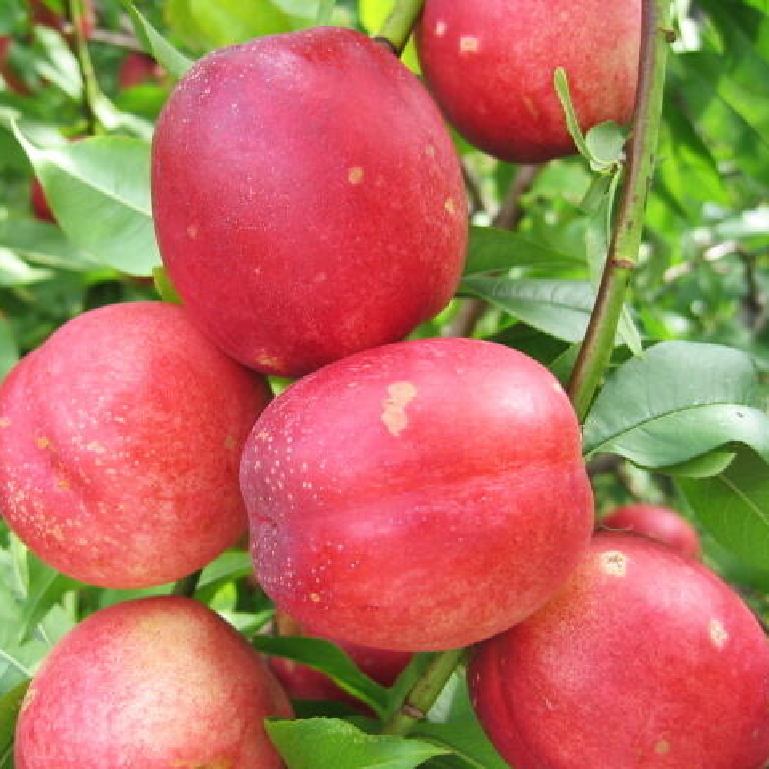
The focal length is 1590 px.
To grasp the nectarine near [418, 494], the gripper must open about 64 millimetres.
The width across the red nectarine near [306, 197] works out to 62 millimetres.
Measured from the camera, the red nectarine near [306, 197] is 313 millimetres away.
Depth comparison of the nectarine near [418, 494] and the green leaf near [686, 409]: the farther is the green leaf.
